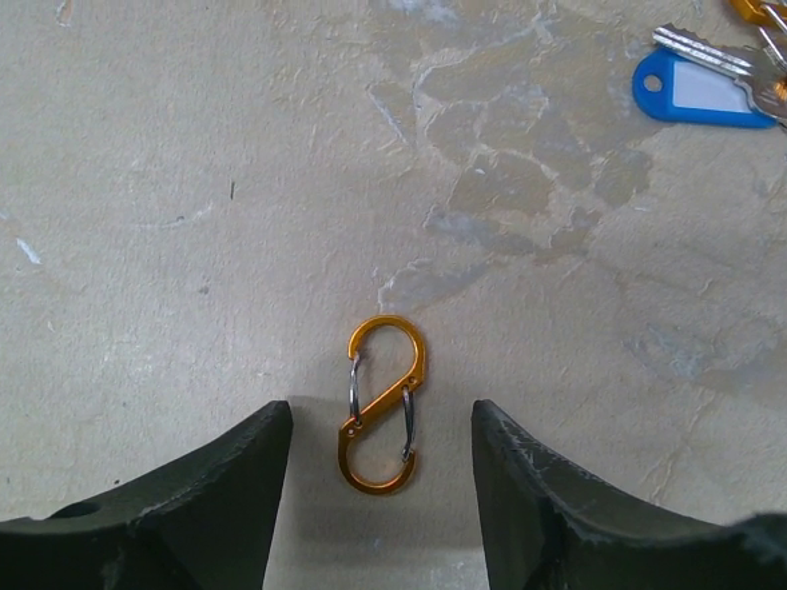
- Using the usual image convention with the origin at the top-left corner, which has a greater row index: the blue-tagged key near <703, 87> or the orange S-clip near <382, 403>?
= the orange S-clip
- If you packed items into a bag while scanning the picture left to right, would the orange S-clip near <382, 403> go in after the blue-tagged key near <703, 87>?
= no
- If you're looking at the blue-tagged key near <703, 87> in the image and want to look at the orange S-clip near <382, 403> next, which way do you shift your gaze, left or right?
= left
